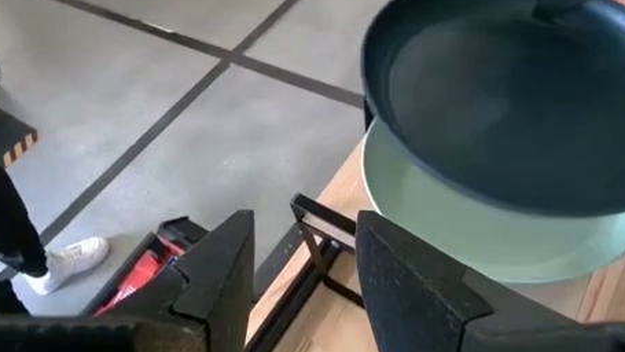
camera range to pixel x=308, y=315: 48.2 centimeters
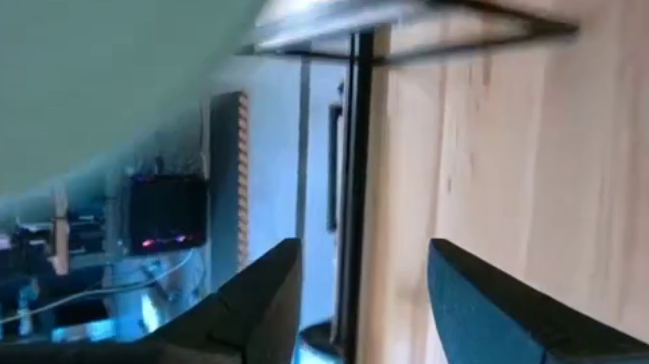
camera range to pixel x=55, y=321: 321.8 centimeters
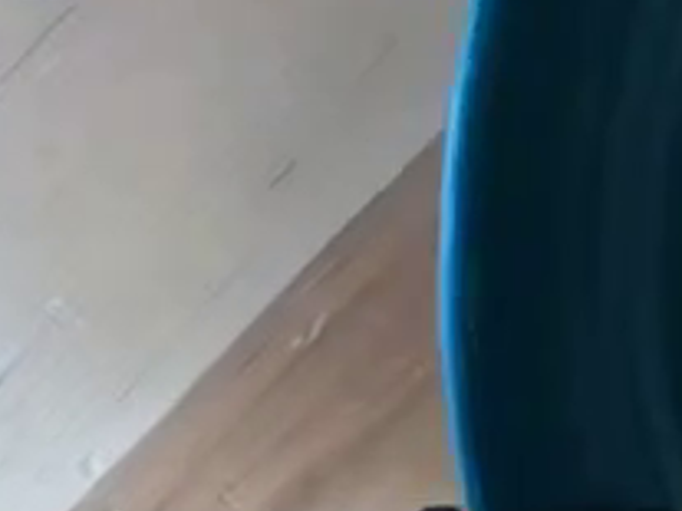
camera range to pixel x=515, y=225: 9.8 centimeters
